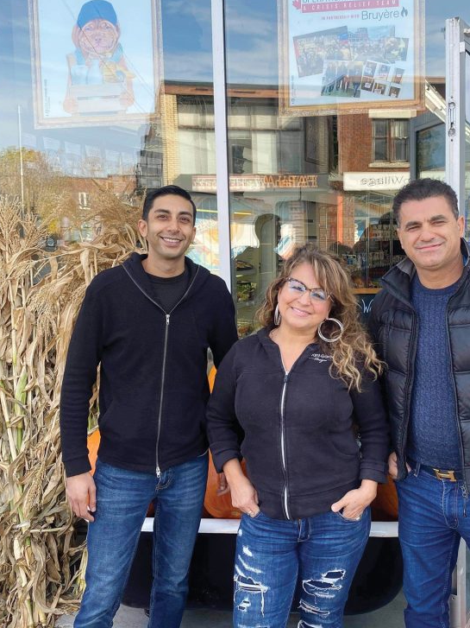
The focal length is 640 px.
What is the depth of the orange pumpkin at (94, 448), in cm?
297.1
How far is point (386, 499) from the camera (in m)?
2.889
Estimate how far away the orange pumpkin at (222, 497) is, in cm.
290.8
